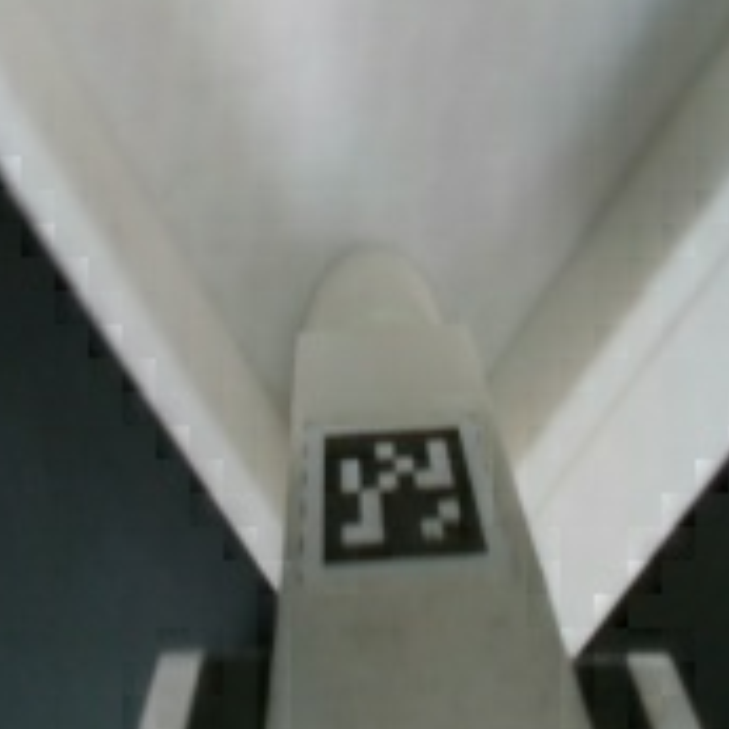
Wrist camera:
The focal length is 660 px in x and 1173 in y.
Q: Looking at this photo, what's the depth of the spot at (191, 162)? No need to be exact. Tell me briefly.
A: 138 mm from the camera.
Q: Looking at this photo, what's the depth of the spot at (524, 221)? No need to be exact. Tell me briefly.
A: 145 mm from the camera.
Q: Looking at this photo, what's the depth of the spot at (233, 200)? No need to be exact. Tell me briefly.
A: 140 mm from the camera.
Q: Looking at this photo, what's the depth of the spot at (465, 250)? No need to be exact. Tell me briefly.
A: 145 mm from the camera.
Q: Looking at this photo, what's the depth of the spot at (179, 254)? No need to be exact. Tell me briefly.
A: 141 mm from the camera.
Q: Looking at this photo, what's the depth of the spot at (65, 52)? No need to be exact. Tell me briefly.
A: 131 mm from the camera.
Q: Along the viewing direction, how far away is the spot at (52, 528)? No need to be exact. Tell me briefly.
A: Maybe 153 mm.
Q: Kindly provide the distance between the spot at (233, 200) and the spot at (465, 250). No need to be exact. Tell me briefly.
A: 50 mm
